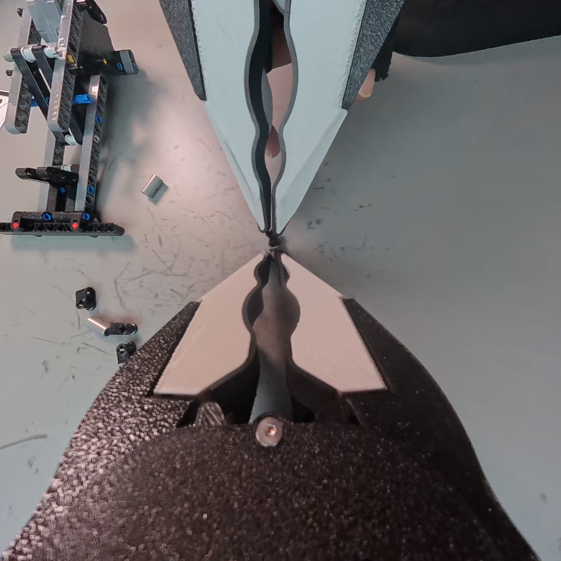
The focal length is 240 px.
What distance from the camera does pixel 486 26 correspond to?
0.159 m

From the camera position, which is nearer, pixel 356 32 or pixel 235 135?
pixel 356 32

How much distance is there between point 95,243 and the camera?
0.576ft

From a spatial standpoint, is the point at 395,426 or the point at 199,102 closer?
the point at 395,426

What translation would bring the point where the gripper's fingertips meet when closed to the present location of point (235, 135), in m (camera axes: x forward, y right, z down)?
(-0.046, -0.021, -0.051)

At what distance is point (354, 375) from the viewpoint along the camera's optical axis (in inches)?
2.68

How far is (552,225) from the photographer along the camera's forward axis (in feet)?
0.452

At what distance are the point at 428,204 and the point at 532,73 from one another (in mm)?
120

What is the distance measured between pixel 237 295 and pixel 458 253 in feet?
0.440

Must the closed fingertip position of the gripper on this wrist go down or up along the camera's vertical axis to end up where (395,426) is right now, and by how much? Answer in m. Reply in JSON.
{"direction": "down", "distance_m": 0.049}

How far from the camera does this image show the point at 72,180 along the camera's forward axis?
172 mm

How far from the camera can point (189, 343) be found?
78 mm

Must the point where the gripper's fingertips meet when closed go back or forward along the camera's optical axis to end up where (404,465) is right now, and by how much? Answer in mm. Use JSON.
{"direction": "back", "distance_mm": 106}

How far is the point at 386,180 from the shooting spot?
0.158 meters

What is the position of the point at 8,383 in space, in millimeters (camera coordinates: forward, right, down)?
(159, -184, 70)

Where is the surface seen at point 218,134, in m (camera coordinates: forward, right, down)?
(0.110, -0.029, -0.068)

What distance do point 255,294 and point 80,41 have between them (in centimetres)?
23.6

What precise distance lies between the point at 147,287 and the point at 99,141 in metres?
0.125

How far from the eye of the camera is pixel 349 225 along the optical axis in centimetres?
15.4

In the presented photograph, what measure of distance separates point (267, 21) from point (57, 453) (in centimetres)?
25.2

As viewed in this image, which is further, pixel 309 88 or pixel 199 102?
pixel 199 102

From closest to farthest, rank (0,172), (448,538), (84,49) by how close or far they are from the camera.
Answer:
(448,538), (84,49), (0,172)

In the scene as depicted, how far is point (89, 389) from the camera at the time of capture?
15.2 centimetres

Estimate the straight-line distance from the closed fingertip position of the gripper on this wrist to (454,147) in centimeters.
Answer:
13.7

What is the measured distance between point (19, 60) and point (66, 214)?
0.332ft

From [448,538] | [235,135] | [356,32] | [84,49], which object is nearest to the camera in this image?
[448,538]

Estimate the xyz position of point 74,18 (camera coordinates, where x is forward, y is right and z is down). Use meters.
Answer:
(0.161, -0.141, -0.179)
